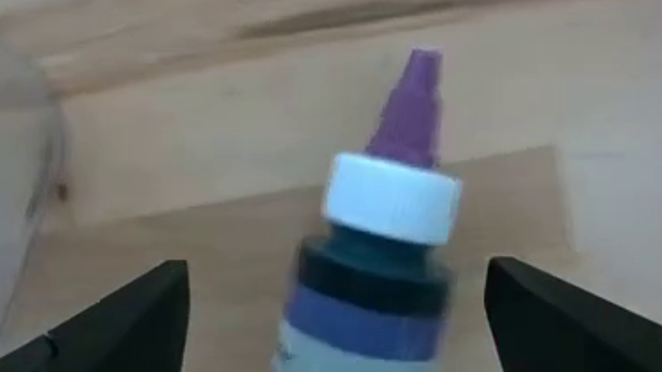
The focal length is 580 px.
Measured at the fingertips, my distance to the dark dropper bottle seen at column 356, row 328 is 7 millimetres.
